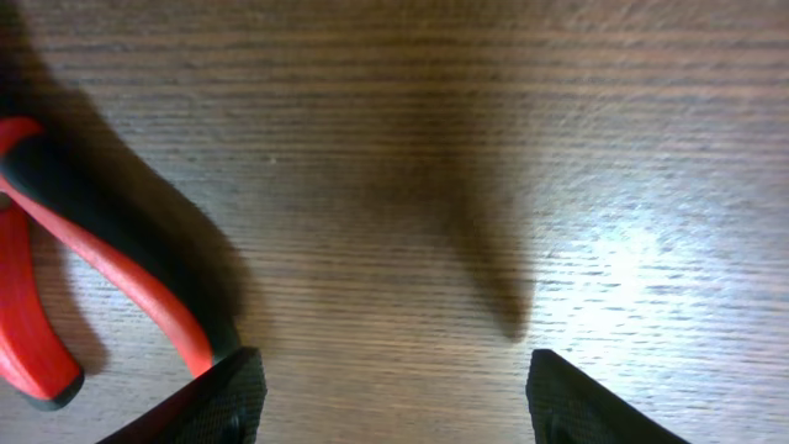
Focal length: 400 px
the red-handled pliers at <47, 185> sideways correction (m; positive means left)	0.073
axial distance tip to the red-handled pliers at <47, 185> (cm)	0.8
